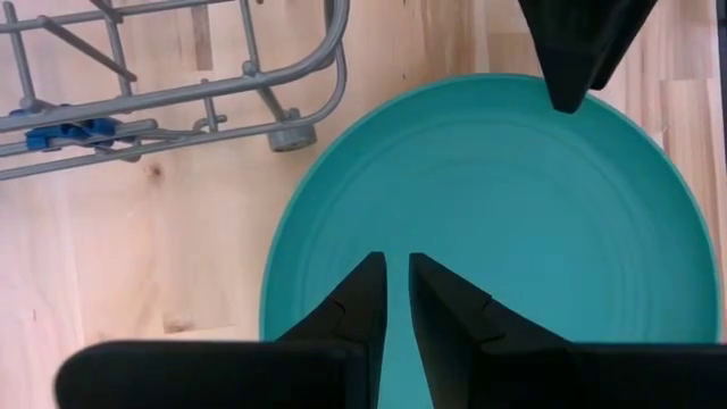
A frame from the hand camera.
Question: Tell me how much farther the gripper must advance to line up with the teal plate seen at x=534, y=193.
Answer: roughly 11.1 cm

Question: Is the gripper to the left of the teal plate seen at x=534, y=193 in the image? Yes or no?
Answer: yes

